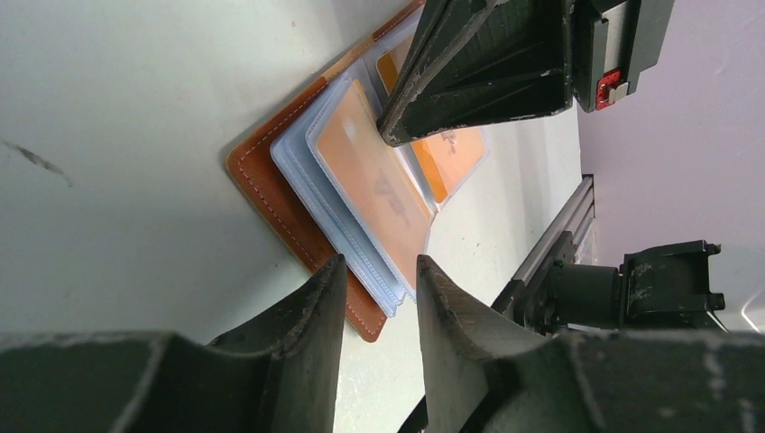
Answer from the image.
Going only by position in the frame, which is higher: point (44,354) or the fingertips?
the fingertips
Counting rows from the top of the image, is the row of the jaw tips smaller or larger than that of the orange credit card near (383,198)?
larger
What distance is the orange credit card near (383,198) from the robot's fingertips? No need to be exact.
0.04 meters
